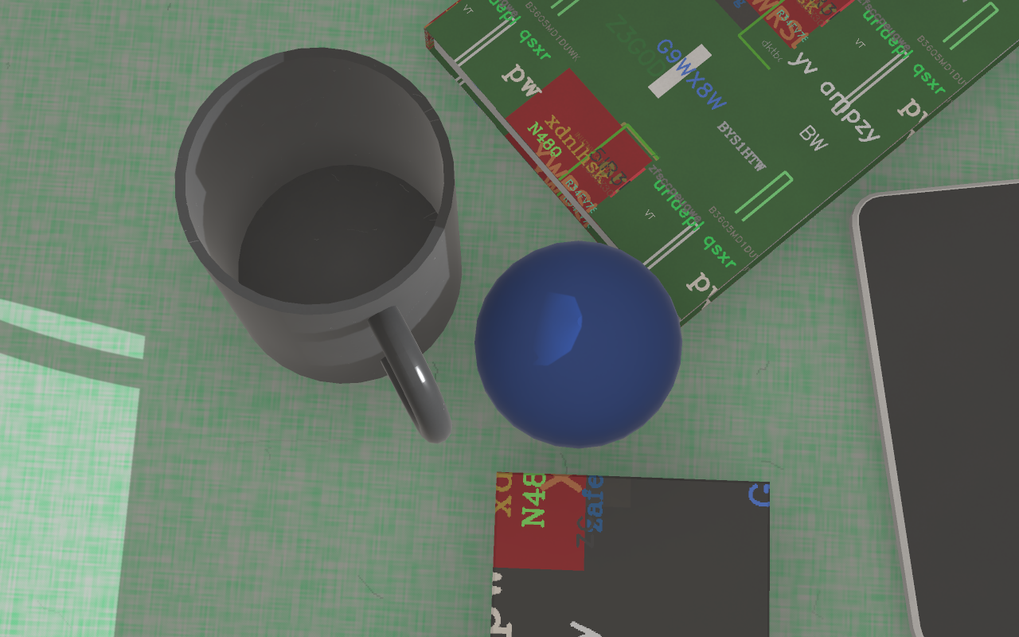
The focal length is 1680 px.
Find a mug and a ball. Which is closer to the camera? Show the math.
Mug: at (329, 219), depth ~ 57.9 cm
Ball: at (578, 344), depth ~ 50.7 cm
Depths: 50.7 < 57.9
Closer: ball
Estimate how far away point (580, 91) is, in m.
0.574
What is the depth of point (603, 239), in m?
0.581
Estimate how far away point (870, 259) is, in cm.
57.3
